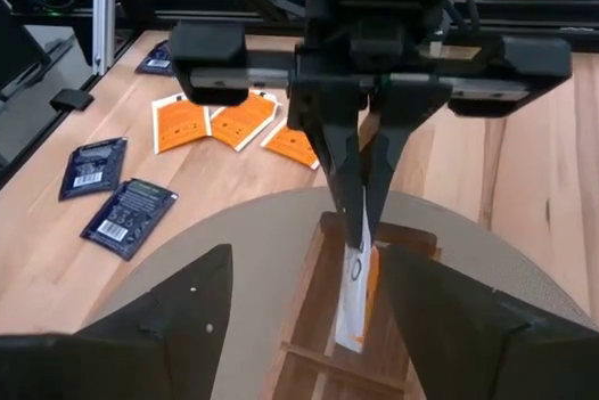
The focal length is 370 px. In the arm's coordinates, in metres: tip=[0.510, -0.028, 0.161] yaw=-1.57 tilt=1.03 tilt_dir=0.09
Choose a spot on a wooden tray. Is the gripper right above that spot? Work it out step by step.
Wooden tray: at (355, 382)
Spot straight below the gripper: (330, 361)
Offset right in the image ≈ 0.012 m
Offset up in the image ≈ -0.007 m
Image right, in the arm's axes = (cos(yaw), sin(yaw)) = (cos(-1.57), sin(-1.57)) = (0.001, -1.000)
Image up, in the arm's axes = (-sin(yaw), cos(yaw)) = (1.000, 0.001)
Move = offset right × image right + offset up × image up = 0.012 × (0.001, -1.000) + (-0.007) × (1.000, 0.001) = (-0.007, -0.012) m
Target = tip + move = (0.510, -0.028) + (-0.007, -0.012) = (0.503, -0.040) m
Distance to move = √((-0.007)² + (-0.012)²) = 0.014 m
Lined up (within 0.02 m)? 0.014 < 0.02, so yes
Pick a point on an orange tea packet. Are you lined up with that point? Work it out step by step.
Orange tea packet: at (287, 141)
Spot straight below the gripper: (330, 361)
Offset right in the image ≈ -0.026 m
Offset up in the image ≈ 0.218 m
Image right, in the arm's axes = (cos(yaw), sin(yaw)) = (cos(-1.57), sin(-1.57)) = (0.001, -1.000)
Image up, in the arm's axes = (-sin(yaw), cos(yaw)) = (1.000, 0.001)
Move = offset right × image right + offset up × image up = -0.026 × (0.001, -1.000) + 0.218 × (1.000, 0.001) = (0.218, 0.026) m
Target = tip + move = (0.510, -0.028) + (0.218, 0.026) = (0.728, -0.002) m
Distance to move = √(0.218² + 0.026²) = 0.220 m
Lined up (within 0.02 m)? 0.220 ≥ 0.02, so no
